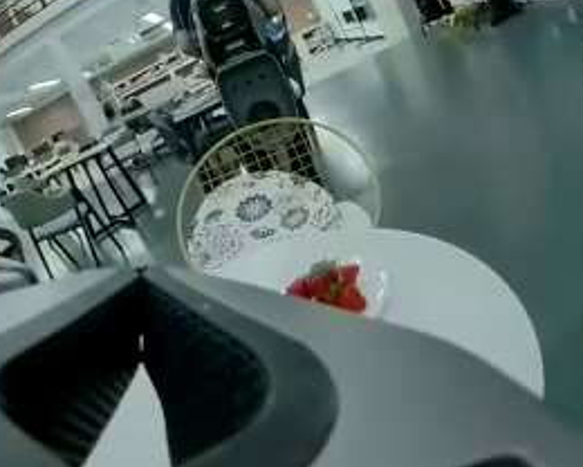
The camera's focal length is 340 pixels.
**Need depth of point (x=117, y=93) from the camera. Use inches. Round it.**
About 167 inches from the camera.

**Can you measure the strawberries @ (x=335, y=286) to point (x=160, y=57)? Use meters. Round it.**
That's roughly 5.09 meters.

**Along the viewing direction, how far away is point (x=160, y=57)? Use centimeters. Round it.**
Point (x=160, y=57) sits about 435 centimeters away.

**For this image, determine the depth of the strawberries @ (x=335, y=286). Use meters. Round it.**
The depth is 0.44 meters.

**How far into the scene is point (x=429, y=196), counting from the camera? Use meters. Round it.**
About 1.89 meters.

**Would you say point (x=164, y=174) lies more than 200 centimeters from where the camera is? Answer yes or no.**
yes

